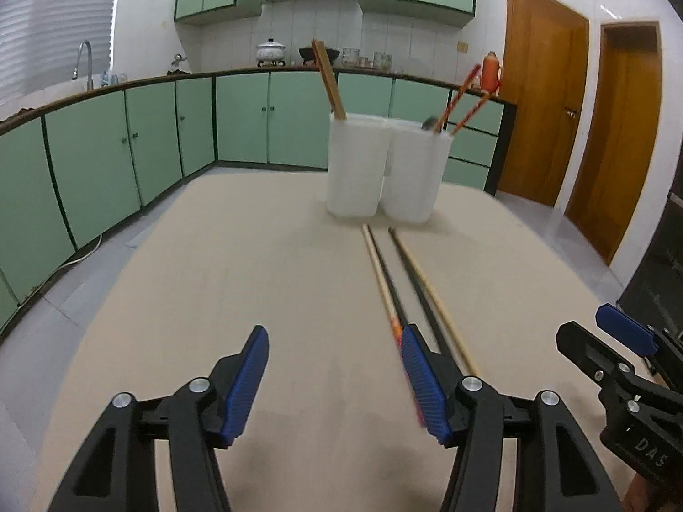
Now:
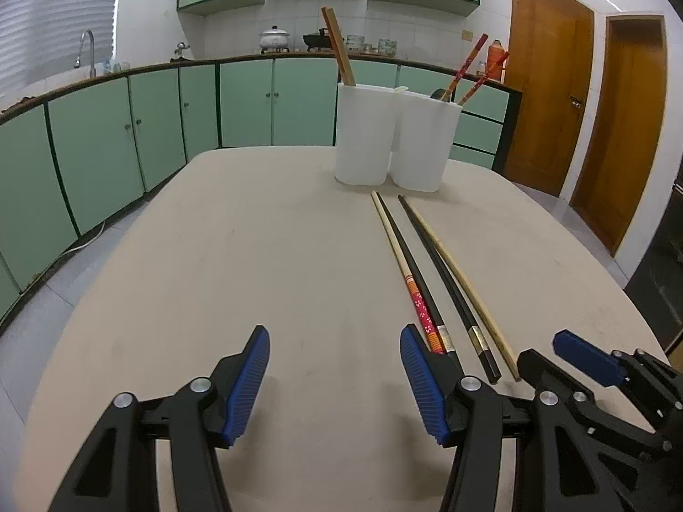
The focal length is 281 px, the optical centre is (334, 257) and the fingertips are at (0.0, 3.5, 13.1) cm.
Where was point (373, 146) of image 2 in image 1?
[364, 179]
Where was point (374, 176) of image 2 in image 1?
[365, 209]
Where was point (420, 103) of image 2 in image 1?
[411, 137]
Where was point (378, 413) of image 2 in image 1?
[365, 443]
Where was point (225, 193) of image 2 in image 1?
[218, 225]
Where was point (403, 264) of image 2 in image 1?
[389, 304]
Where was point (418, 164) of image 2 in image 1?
[409, 196]
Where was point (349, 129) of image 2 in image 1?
[340, 163]
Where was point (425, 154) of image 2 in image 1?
[416, 186]
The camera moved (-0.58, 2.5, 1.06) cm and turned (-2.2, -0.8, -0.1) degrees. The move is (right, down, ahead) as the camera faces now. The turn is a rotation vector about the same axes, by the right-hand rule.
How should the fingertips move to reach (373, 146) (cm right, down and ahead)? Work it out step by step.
Match in image 1: (364, 179)
Lens distortion: too large to triangulate
Estimated depth ≈ 30.4 cm
Right of the camera ≈ 4.4 cm
Down from the camera ≈ -12.7 cm
Offset = (right, down, depth) − fingertips = (4.4, -12.7, 30.4) − (0.0, 3.5, 13.1) = (4.4, -16.2, 17.3) cm
Between the fingers? no
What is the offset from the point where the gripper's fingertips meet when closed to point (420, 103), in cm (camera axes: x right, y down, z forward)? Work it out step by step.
Match in image 1: (411, 137)
Lens distortion: too large to triangulate
Estimated depth ≈ 26.6 cm
Right of the camera ≈ 9.4 cm
Down from the camera ≈ -16.9 cm
Offset = (right, down, depth) − fingertips = (9.4, -16.9, 26.6) − (0.0, 3.5, 13.1) = (9.4, -20.4, 13.5) cm
Between the fingers? no
